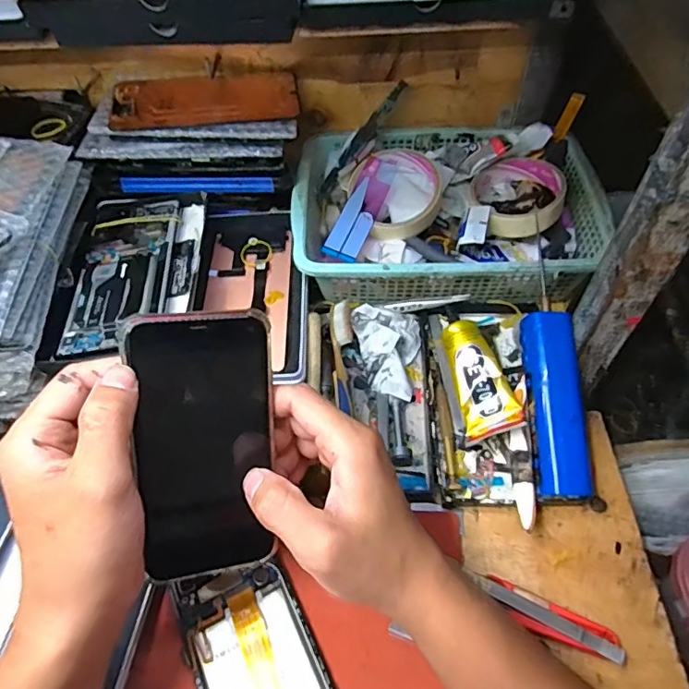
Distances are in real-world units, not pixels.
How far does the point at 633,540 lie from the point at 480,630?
16.1 centimetres

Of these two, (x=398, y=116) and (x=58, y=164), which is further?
(x=398, y=116)

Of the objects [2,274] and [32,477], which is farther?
[2,274]

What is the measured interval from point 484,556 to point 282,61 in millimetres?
445

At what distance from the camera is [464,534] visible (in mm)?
367

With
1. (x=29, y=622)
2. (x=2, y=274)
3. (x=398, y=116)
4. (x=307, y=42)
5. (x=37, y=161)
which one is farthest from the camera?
(x=398, y=116)

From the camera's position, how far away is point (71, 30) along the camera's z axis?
36.9 cm

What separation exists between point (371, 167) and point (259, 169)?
0.342 ft

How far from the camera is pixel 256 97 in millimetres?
457

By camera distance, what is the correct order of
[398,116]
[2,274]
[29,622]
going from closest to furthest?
[29,622] < [2,274] < [398,116]

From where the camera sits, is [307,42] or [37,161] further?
[307,42]

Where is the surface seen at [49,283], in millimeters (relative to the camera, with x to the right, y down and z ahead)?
(-222, -46, 390)

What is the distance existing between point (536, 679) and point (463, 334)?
24.3cm

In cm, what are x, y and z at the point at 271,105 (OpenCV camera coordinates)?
(-6.4, -20.7, 44.9)

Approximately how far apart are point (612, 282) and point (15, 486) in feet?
1.13

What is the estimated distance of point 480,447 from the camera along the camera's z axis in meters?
0.40

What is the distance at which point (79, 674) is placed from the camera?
24.1cm

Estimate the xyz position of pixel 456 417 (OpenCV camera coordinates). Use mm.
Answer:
(90, 58, 414)

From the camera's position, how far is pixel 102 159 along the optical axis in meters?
0.45

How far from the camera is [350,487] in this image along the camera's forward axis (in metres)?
0.27

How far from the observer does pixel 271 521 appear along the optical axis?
254mm

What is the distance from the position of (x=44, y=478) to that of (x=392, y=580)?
0.572 feet

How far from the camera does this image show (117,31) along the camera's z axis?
369mm
